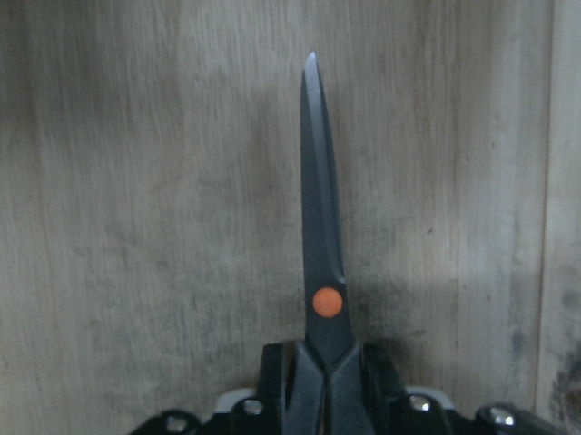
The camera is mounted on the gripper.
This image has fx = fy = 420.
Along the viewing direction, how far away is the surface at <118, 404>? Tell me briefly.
Estimated at 0.168 m.
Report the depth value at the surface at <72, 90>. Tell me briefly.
Depth: 0.148 m.
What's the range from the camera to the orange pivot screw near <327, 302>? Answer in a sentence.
The orange pivot screw near <327, 302> sits about 0.142 m away.
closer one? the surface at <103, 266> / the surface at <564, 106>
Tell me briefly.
Going with the surface at <564, 106>.
